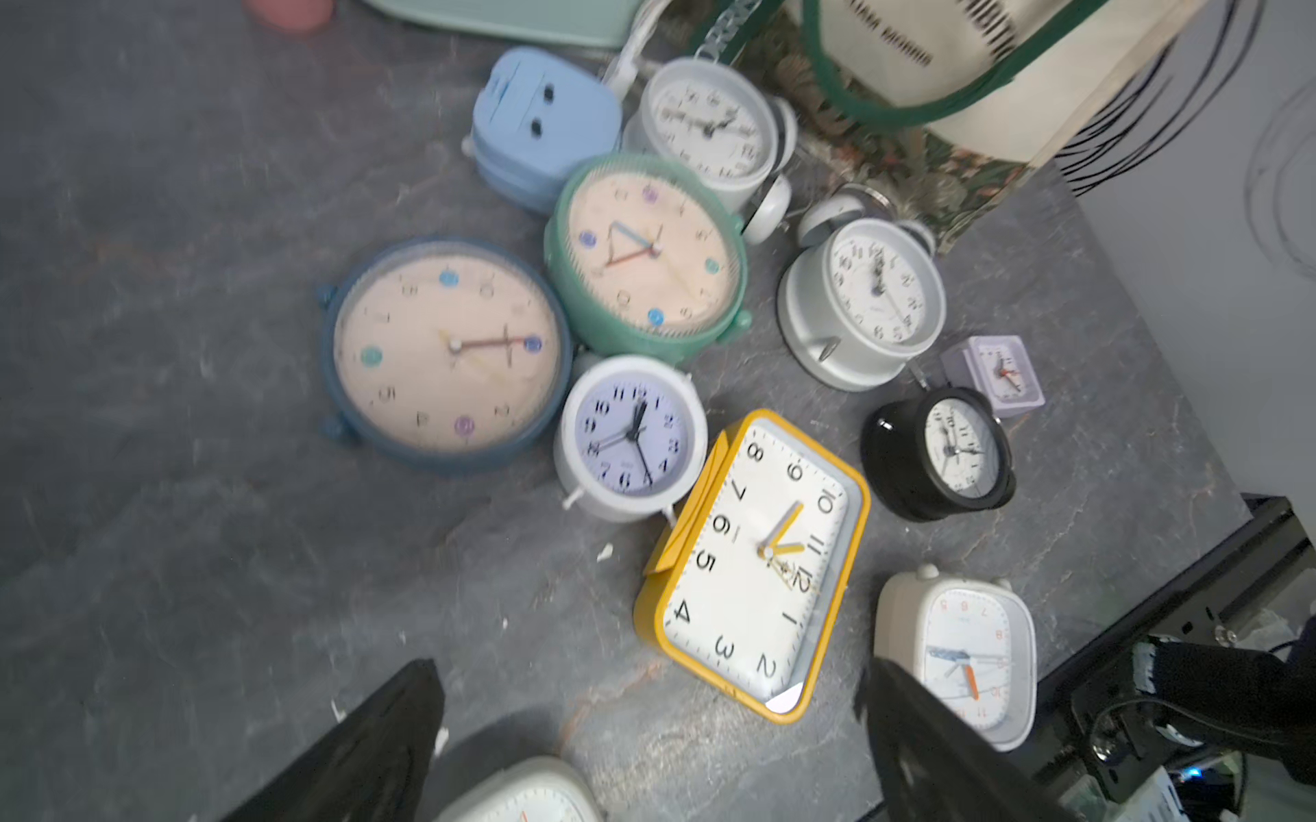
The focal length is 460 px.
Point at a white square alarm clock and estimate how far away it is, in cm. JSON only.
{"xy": [984, 364], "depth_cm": 36.9}
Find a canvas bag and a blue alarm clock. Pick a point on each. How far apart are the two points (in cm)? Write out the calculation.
Canvas bag: pixel (1007, 70), depth ≈ 27.5 cm
Blue alarm clock: pixel (445, 352), depth ≈ 25.0 cm
Gap in the image plane ≈ 36.4 cm
Depth gap = 27.5 − 25.0 = 2.5 cm
Distance = √(gap in the image plane² + depth gap²) = √(36.4² + 2.5²) = 36.5 cm
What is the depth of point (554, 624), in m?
0.256
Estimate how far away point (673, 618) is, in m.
0.247
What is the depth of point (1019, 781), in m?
0.062
